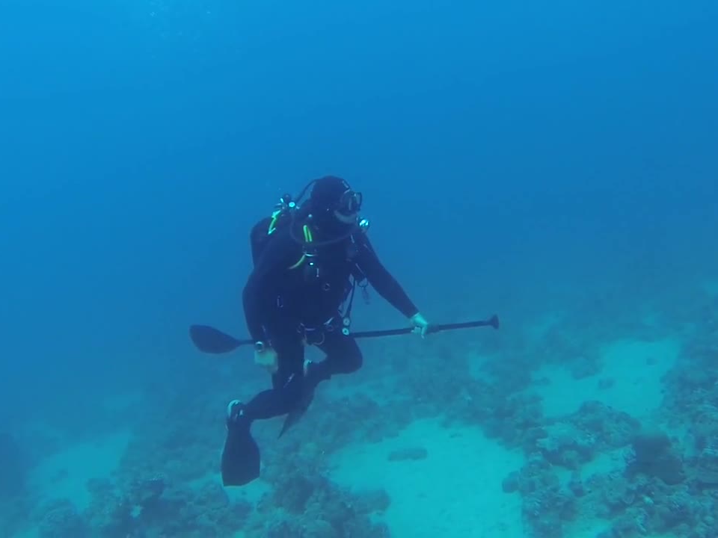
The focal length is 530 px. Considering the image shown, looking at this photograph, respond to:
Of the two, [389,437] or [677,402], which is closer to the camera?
[677,402]

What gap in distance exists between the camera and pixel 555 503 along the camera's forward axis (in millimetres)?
7400

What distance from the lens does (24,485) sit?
15.5 m

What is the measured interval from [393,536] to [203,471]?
20.1 feet

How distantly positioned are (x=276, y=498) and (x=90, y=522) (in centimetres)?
530

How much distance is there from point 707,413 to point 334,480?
652 centimetres

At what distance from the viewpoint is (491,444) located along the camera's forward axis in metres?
10.1

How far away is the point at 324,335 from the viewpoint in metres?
5.85

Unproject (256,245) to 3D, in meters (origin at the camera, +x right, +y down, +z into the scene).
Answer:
(-1.13, -0.26, 5.83)

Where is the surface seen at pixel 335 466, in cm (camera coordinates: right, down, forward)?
(-48, 402, 1078)

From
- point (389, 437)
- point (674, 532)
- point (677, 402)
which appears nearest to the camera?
point (674, 532)

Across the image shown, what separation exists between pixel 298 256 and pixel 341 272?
0.52m

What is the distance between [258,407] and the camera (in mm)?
5689

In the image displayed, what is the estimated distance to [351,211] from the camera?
5181 millimetres

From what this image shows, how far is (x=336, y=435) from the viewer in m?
11.7

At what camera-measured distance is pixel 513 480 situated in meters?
8.54

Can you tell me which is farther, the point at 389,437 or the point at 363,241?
the point at 389,437

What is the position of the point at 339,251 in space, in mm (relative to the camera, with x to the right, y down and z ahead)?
(-200, -175, 5308)

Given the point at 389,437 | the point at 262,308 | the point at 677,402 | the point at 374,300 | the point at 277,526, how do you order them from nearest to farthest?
the point at 262,308 < the point at 277,526 < the point at 677,402 < the point at 389,437 < the point at 374,300

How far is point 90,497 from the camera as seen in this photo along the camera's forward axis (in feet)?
44.7

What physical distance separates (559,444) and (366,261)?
5333 millimetres

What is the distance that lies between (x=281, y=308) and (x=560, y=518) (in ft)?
16.6

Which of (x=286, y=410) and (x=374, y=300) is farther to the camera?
(x=374, y=300)
